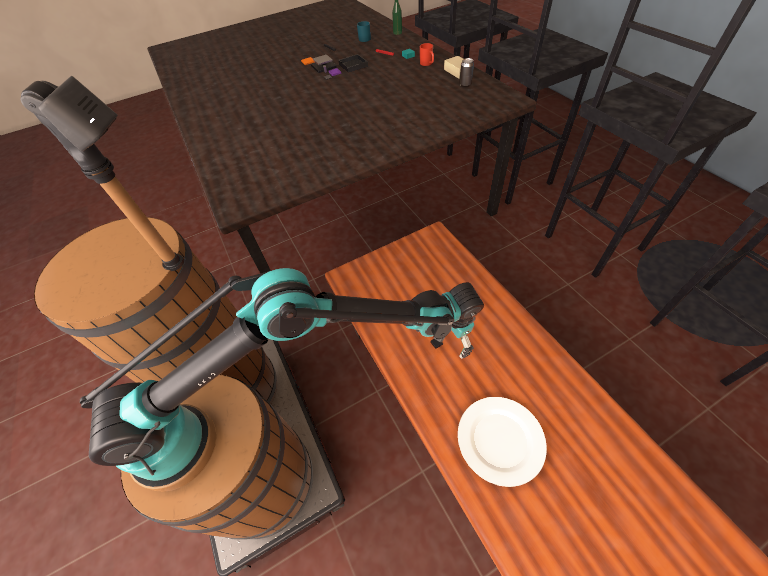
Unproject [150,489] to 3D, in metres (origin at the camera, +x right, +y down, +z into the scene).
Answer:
(-0.545, 0.471, 0.870)

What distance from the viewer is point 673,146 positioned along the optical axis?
1.40 m

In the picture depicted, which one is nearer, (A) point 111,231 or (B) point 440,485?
(A) point 111,231

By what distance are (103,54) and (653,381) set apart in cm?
506.5

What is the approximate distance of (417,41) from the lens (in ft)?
7.74

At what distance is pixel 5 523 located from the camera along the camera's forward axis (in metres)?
1.55

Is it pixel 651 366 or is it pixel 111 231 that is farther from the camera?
pixel 651 366

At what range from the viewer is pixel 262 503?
1025 mm

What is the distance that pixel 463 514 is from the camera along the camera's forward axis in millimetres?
1444

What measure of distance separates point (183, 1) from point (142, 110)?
1.10 meters

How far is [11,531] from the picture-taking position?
152.7 cm

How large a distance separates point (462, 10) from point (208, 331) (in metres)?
2.53

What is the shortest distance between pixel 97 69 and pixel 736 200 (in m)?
5.37

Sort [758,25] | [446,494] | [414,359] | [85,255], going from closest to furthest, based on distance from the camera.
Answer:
[85,255]
[414,359]
[446,494]
[758,25]

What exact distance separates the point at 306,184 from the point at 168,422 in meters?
1.08

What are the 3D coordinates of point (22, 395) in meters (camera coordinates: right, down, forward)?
(-1.840, 0.547, 1.896)

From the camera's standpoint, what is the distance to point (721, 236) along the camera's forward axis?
217.4 centimetres

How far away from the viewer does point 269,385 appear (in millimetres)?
1557

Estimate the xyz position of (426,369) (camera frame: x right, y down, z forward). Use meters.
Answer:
(0.149, 0.285, 1.303)

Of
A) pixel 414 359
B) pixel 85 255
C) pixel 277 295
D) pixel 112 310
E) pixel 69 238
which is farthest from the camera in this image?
pixel 69 238

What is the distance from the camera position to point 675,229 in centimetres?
223.3

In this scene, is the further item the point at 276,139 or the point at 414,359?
the point at 276,139

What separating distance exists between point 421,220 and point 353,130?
2.710ft
